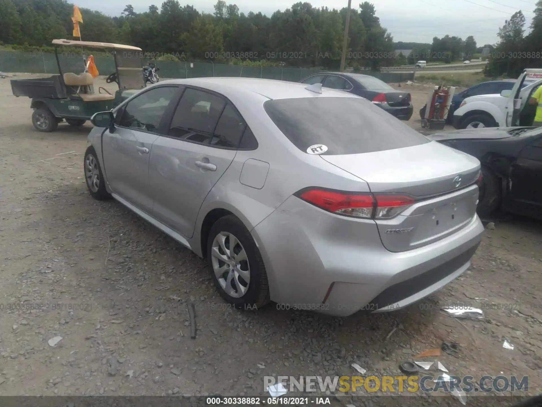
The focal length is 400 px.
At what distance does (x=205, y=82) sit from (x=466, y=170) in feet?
7.22

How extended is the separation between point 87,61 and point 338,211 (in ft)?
36.3

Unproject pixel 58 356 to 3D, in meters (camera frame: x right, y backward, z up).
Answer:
(-1.36, -2.55, -0.98)

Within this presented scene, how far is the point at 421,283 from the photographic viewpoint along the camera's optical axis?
2.54 meters

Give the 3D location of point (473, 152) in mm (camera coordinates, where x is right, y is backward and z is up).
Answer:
(2463, -4848, 620)

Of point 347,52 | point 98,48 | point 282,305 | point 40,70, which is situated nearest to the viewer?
point 282,305

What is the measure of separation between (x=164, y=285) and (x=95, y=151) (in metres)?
2.25

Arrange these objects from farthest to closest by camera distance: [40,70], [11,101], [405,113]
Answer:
[40,70] > [11,101] > [405,113]

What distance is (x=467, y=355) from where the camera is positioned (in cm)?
272

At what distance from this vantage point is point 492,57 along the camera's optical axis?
144 feet

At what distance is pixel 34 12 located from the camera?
60.2 meters

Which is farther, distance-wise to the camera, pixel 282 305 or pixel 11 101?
pixel 11 101

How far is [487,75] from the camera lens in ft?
145

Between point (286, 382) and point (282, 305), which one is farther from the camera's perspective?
point (282, 305)

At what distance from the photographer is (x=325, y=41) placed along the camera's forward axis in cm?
6091

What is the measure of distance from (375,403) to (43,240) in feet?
11.4

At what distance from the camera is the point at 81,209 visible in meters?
4.84

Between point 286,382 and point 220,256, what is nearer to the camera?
point 286,382

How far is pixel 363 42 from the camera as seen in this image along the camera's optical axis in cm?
6694

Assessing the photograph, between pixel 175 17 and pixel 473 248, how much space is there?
77135mm

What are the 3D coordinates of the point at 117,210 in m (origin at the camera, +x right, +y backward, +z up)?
(-1.87, -4.85, -0.08)

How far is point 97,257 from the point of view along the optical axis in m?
3.74

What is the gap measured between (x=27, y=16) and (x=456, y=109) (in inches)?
2610
